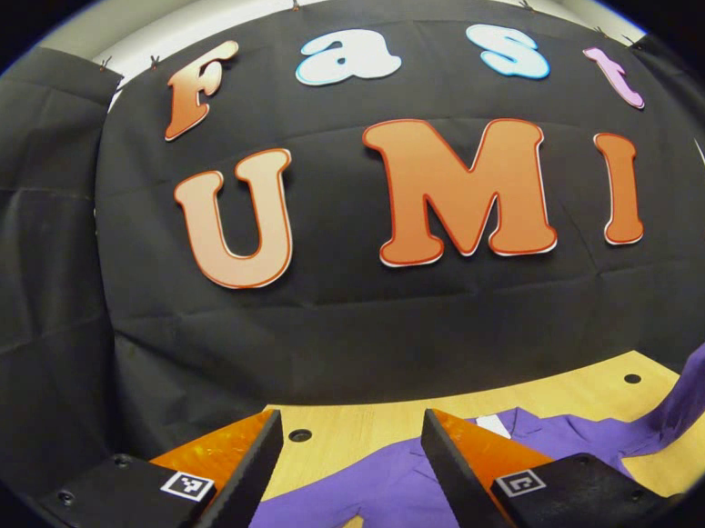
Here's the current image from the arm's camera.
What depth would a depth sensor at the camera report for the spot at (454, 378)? Approximately 0.645 m
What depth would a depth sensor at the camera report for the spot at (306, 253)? Approximately 0.617 m
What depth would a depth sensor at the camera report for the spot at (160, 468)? Approximately 0.058 m
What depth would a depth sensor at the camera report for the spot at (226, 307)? Approximately 0.682 m
